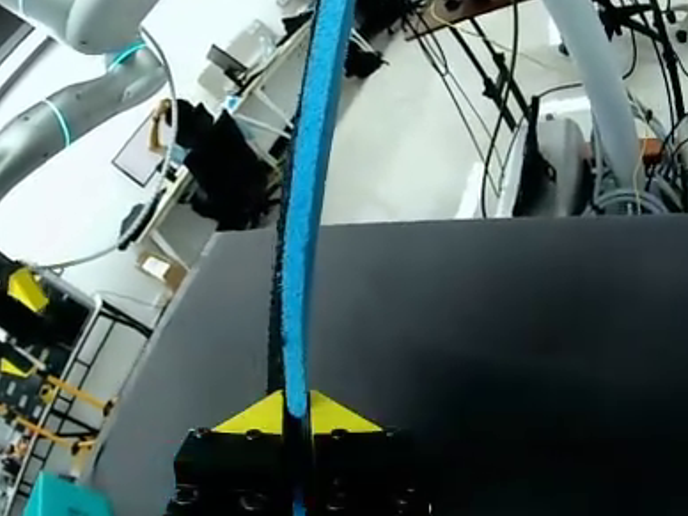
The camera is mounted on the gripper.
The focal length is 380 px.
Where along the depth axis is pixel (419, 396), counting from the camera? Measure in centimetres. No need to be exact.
about 30 cm
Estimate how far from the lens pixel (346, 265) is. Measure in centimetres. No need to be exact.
about 49 cm
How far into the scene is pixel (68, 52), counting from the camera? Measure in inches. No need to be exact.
about 86 in
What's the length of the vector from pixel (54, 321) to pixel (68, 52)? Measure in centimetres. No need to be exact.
about 228 cm
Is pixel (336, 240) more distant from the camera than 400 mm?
yep
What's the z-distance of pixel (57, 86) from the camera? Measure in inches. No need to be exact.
about 86 in
